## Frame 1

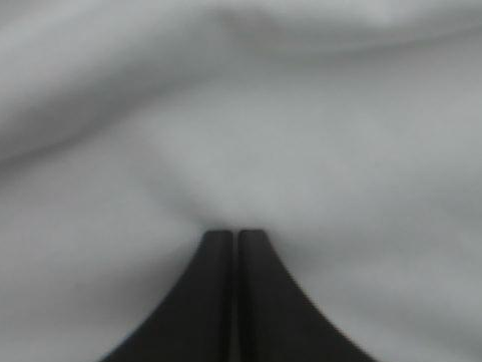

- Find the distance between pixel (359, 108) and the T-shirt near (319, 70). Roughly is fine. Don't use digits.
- fourteen millimetres
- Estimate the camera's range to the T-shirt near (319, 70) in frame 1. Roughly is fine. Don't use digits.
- one hundred twenty-five millimetres
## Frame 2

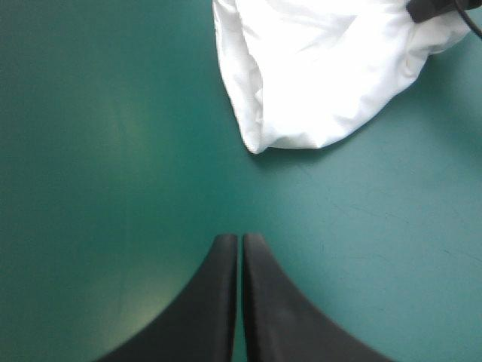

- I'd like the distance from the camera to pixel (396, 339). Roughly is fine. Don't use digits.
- three hundred thirty-four millimetres
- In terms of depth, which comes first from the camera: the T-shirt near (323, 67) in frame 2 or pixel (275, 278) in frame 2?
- pixel (275, 278) in frame 2
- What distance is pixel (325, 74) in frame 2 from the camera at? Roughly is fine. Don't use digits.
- four hundred twenty millimetres
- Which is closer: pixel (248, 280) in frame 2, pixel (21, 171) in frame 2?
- pixel (248, 280) in frame 2
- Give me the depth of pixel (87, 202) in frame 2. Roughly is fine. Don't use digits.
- four hundred thirty-one millimetres
